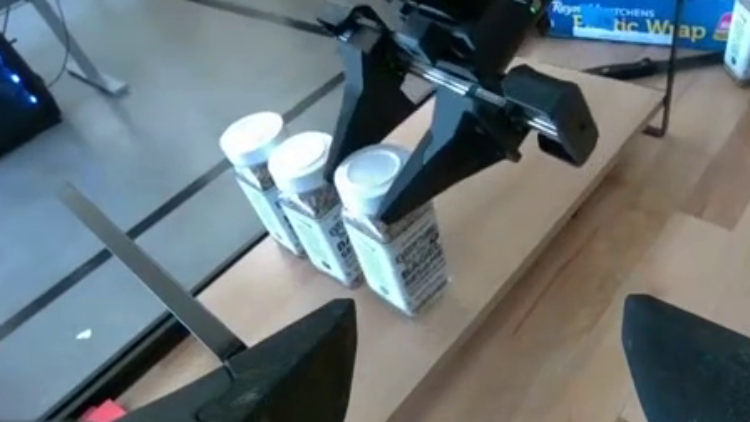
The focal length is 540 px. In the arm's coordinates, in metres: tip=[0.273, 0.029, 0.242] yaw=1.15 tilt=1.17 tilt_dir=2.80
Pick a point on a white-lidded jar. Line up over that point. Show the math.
White-lidded jar: pixel (399, 248)
Going straight down, the gripper lands: below the image
Offset right in the image ≈ -0.055 m
Offset up in the image ≈ 0.152 m
Image right, in the arm's axes = (cos(yaw), sin(yaw)) = (cos(1.15), sin(1.15)) = (0.408, 0.913)
Image up, in the arm's axes = (-sin(yaw), cos(yaw)) = (-0.913, 0.408)
Move = offset right × image right + offset up × image up = -0.055 × (0.408, 0.913) + 0.152 × (-0.913, 0.408) = (-0.161, 0.012) m
New position = tip + move = (0.273, 0.029) + (-0.161, 0.012) = (0.112, 0.041) m
Distance to move = √((-0.161)² + 0.012²) = 0.161 m
Lined up before moving (within 0.02 m)? 0.161 ≥ 0.02, so no
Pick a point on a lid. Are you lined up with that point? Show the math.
Lid: pixel (253, 134)
Going straight down, the gripper lands: below the image
Offset right in the image ≈ -0.151 m
Offset up in the image ≈ 0.241 m
Image right, in the arm's axes = (cos(yaw), sin(yaw)) = (cos(1.15), sin(1.15)) = (0.408, 0.913)
Image up, in the arm's axes = (-sin(yaw), cos(yaw)) = (-0.913, 0.408)
Move = offset right × image right + offset up × image up = -0.151 × (0.408, 0.913) + 0.241 × (-0.913, 0.408) = (-0.282, -0.040) m
New position = tip + move = (0.273, 0.029) + (-0.282, -0.040) = (-0.009, -0.011) m
Distance to move = √((-0.282)² + (-0.040)²) = 0.285 m
Lined up (within 0.02 m)? 0.285 ≥ 0.02, so no
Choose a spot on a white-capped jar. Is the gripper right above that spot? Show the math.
White-capped jar: pixel (308, 198)
Going straight down, the gripper lands: below the image
Offset right in the image ≈ -0.110 m
Offset up in the image ≈ 0.191 m
Image right, in the arm's axes = (cos(yaw), sin(yaw)) = (cos(1.15), sin(1.15)) = (0.408, 0.913)
Image up, in the arm's axes = (-sin(yaw), cos(yaw)) = (-0.913, 0.408)
Move = offset right × image right + offset up × image up = -0.110 × (0.408, 0.913) + 0.191 × (-0.913, 0.408) = (-0.219, -0.023) m
New position = tip + move = (0.273, 0.029) + (-0.219, -0.023) = (0.054, 0.006) m
Distance to move = √((-0.219)² + (-0.023)²) = 0.220 m
Lined up (within 0.02 m)? 0.220 ≥ 0.02, so no
